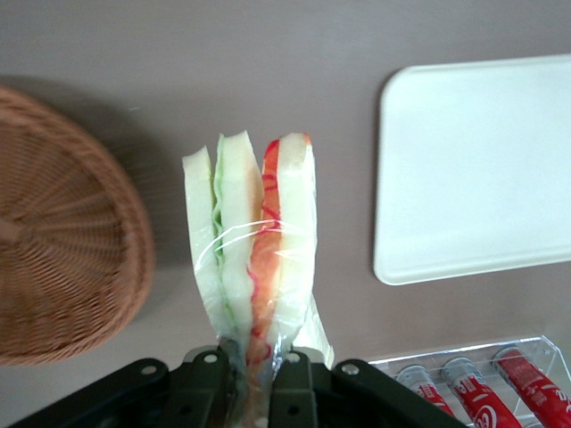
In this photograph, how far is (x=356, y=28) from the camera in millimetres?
330

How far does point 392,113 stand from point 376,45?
0.069 metres

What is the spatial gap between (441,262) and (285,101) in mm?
294

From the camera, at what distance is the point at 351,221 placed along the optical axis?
1.368 ft

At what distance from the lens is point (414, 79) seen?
35.6 centimetres

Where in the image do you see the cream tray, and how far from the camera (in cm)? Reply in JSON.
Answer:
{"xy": [482, 168], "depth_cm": 41.0}

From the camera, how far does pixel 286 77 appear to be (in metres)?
0.340

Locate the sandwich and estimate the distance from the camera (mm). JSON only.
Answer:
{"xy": [255, 242], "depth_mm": 128}

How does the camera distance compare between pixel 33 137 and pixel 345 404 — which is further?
pixel 33 137

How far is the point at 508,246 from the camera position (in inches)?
18.33

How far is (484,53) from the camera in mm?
355

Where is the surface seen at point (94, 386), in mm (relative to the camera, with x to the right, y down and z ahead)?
(-57, 49, 101)

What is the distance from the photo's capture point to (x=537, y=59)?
36.5 cm

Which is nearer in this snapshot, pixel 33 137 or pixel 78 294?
pixel 33 137

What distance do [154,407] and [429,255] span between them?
1.357ft

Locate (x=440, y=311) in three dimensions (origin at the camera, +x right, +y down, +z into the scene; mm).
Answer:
(221, 135, 501)

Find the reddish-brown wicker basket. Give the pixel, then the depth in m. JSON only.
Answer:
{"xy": [62, 242], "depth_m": 0.362}

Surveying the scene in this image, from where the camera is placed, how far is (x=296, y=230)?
0.416 feet

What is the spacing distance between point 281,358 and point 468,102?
1.211 feet

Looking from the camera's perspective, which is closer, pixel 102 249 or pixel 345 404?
pixel 345 404
